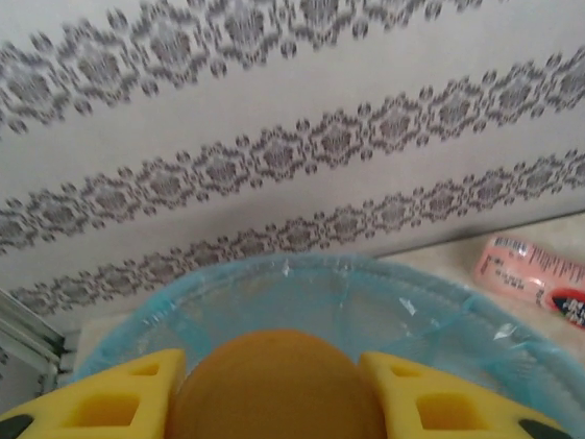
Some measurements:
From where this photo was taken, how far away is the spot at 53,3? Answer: 0.278 m
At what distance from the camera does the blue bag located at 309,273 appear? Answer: 0.232 m
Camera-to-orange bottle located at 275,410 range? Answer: 0.073 m
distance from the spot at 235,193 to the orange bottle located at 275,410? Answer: 0.378 m
